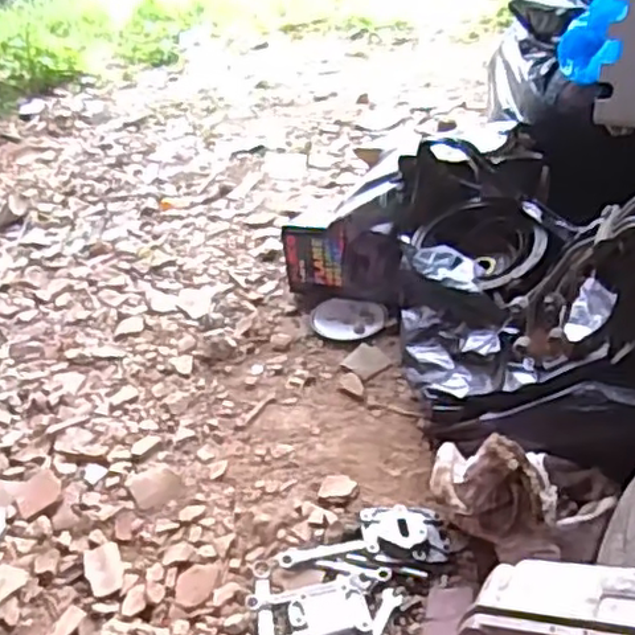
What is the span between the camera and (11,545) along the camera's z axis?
3.397ft

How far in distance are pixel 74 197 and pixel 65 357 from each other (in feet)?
2.463

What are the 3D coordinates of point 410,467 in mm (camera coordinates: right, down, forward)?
(131, 212, 1103)

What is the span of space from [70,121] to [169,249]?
1.020m

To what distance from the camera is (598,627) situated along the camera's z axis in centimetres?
47.0

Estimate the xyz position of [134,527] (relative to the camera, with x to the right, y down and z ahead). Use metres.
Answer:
(-0.255, 0.291, 1.059)

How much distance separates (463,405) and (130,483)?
49.2 cm

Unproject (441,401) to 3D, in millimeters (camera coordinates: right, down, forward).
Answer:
(169, 115, 1072)

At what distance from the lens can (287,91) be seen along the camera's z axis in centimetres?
245.3

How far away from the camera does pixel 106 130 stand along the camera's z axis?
2.356 metres

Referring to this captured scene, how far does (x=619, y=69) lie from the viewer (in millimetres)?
1068

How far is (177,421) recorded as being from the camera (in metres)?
1.227

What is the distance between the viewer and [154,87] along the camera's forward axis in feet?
8.617

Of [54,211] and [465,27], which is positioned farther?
[465,27]

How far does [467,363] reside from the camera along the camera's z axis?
3.645 ft

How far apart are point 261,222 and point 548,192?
2.129 feet

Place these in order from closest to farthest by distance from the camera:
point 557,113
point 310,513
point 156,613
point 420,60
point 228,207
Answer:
point 156,613 < point 310,513 < point 557,113 < point 228,207 < point 420,60

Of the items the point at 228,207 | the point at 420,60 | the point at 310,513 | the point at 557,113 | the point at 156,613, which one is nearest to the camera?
the point at 156,613

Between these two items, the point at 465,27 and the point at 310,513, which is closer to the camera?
the point at 310,513

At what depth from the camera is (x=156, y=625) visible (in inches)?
36.75

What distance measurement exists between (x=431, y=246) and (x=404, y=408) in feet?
0.853

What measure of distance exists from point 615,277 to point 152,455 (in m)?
0.705

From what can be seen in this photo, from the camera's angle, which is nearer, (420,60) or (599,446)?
(599,446)
